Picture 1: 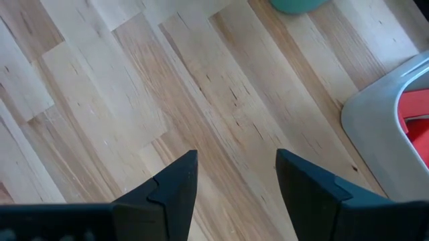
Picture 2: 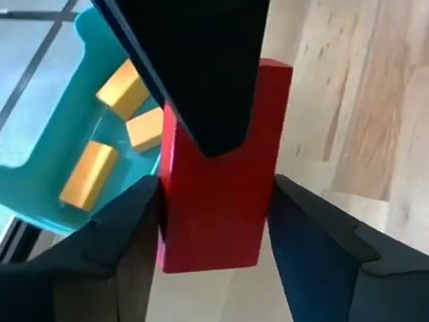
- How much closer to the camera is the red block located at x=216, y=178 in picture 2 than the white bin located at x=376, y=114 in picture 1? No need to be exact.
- 68 mm
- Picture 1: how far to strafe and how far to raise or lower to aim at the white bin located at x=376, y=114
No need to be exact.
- 106 mm to the right, 5 mm up
